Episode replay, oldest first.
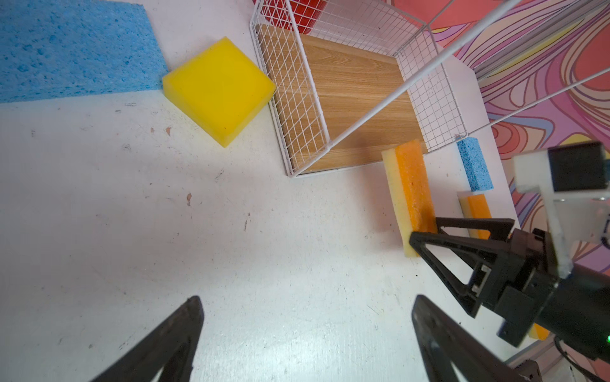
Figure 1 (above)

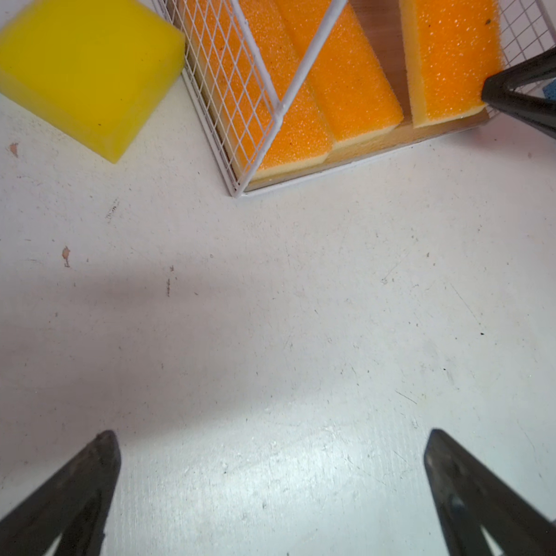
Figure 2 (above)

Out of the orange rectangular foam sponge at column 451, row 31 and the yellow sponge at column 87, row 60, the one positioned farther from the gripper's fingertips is the orange rectangular foam sponge.
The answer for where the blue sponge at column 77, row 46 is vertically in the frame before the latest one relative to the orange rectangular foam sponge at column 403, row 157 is up.
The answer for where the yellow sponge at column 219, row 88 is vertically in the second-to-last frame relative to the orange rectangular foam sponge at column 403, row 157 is up.
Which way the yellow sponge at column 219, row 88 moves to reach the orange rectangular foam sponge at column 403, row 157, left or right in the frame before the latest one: right.
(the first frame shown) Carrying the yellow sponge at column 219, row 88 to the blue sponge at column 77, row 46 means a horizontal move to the left in the frame.
